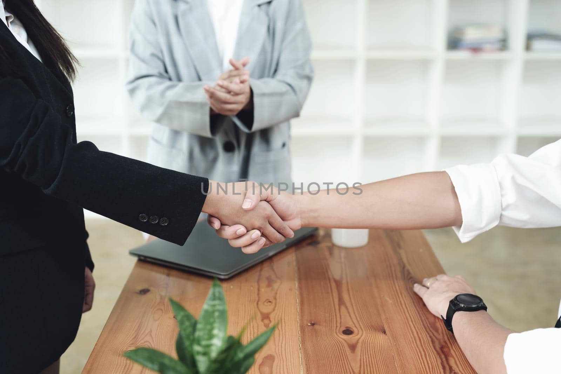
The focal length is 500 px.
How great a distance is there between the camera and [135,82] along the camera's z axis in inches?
65.6

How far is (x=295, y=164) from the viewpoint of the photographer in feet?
11.5

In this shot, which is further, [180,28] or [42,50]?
[180,28]

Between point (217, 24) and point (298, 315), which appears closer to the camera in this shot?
point (298, 315)

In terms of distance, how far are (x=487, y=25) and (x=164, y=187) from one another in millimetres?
2923

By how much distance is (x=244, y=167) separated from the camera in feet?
5.77

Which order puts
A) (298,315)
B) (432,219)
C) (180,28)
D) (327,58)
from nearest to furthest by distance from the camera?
(298,315) < (432,219) < (180,28) < (327,58)

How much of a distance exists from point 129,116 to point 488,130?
7.42ft

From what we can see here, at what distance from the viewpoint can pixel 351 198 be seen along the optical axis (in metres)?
1.27

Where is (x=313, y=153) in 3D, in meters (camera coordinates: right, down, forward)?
(0.23, -0.24, 3.52)

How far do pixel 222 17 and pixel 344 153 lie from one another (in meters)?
1.91

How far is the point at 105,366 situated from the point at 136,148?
8.89 ft

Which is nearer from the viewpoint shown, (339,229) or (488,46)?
(339,229)

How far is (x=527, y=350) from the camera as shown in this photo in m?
0.75

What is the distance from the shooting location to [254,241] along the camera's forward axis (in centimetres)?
117

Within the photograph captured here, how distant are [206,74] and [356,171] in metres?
1.77

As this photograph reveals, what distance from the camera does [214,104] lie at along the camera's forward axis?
1544 mm

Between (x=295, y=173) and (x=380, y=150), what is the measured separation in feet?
2.04

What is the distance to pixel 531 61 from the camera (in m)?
3.40

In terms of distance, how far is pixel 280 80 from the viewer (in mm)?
1689

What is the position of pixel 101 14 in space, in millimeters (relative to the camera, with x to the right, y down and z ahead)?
(-1134, -1098, 3203)

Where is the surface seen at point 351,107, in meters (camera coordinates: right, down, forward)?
(0.48, -0.54, 3.42)

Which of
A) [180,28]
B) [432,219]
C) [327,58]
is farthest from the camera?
[327,58]
